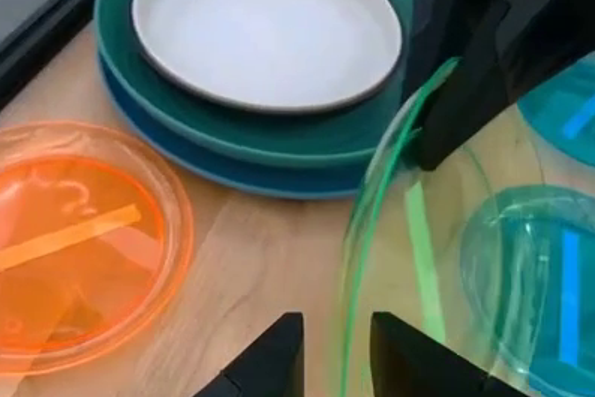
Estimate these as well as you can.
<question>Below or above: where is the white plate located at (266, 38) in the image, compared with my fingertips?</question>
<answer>Above.</answer>
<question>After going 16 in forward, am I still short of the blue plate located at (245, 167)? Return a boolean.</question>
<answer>False</answer>
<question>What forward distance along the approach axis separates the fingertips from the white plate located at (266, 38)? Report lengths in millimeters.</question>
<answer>~287 mm.</answer>
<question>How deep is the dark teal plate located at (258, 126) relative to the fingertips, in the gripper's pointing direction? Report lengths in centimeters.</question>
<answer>~20.7 cm.</answer>
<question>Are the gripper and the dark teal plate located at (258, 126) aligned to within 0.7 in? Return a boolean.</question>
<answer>False</answer>
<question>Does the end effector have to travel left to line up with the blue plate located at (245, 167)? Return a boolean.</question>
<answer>True</answer>
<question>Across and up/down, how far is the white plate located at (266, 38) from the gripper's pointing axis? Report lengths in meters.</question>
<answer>Left 0.031 m; up 0.085 m.</answer>
